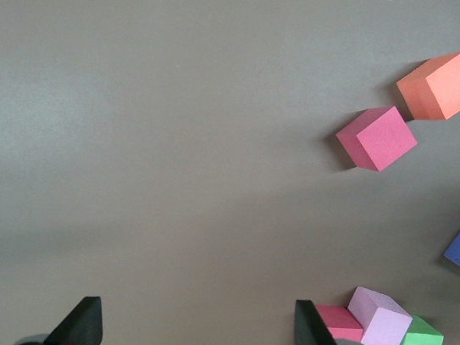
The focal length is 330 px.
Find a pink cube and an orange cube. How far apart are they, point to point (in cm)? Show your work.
Pink cube: at (378, 137), depth ≈ 41.1 cm
Orange cube: at (446, 84), depth ≈ 40.4 cm
Difference in the image plane ≈ 10.5 cm
Depth difference = 41.1 - 40.4 = 0.7 cm
Total distance = sqrt(difference in the image plane^2 + depth difference^2) = sqrt(10.5^2 + 0.7^2) = 10.5 cm
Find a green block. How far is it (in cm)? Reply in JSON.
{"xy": [421, 344], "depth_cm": 48.0}
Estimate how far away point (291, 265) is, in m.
0.50
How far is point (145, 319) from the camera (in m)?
0.50
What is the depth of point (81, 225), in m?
0.46
